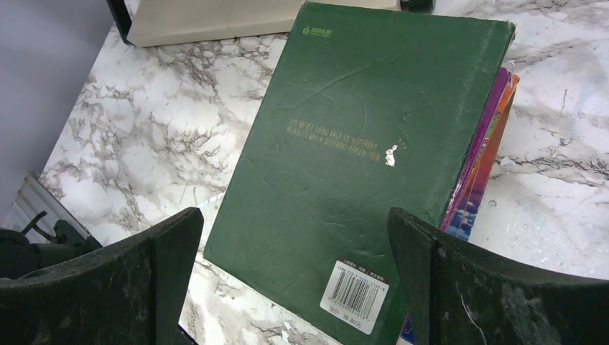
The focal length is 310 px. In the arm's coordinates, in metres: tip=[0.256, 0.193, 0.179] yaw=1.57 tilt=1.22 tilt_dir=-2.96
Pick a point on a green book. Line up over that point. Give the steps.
Green book: at (364, 127)
Going straight down, the gripper lands at: (337, 227)
Offset right in the image ≈ 0.023 m
Offset up in the image ≈ 0.063 m
Image right, in the arm's axes = (cos(yaw), sin(yaw)) = (cos(1.57), sin(1.57)) = (0.001, 1.000)
Image up, in the arm's axes = (-sin(yaw), cos(yaw)) = (-1.000, 0.001)
Move = offset right × image right + offset up × image up = 0.023 × (0.001, 1.000) + 0.063 × (-1.000, 0.001) = (-0.063, 0.023) m
Target = tip + move = (0.256, 0.193) + (-0.063, 0.023) = (0.193, 0.216) m
Distance to move = √((-0.063)² + 0.023²) = 0.067 m
Lined up before the move (within 0.02 m)? 0.067 ≥ 0.02, so no
